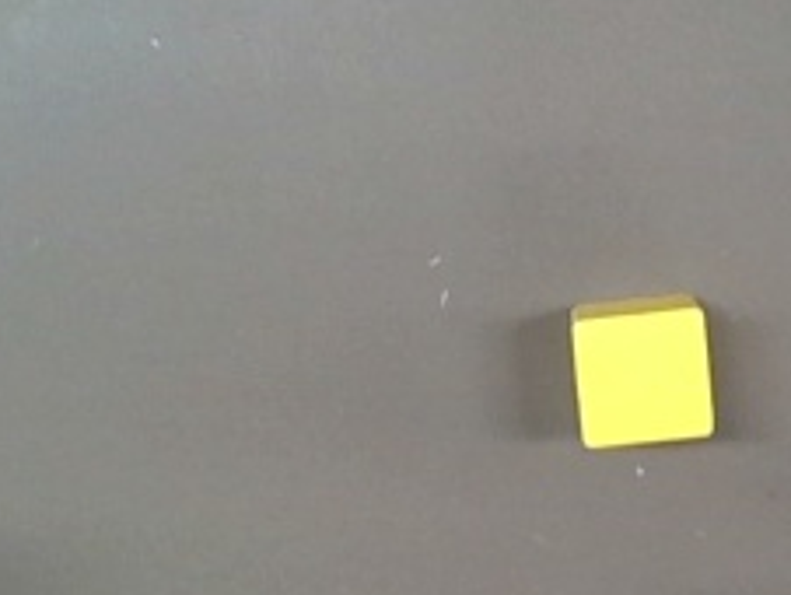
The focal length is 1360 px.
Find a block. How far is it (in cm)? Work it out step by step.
Position in the image: (645, 376)
Opposite edges: (637, 299), (649, 445)
Apparent size = √((649 - 637)² + (445 - 299)²) = 146 px
Real size ≈ 5.5 cm
Distance = focal length × real size / apparent size = 1360 × 5.5 / 146 = 51.2 cm
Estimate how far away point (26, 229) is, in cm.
55.4
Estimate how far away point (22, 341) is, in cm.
56.2
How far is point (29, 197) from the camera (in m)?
0.55
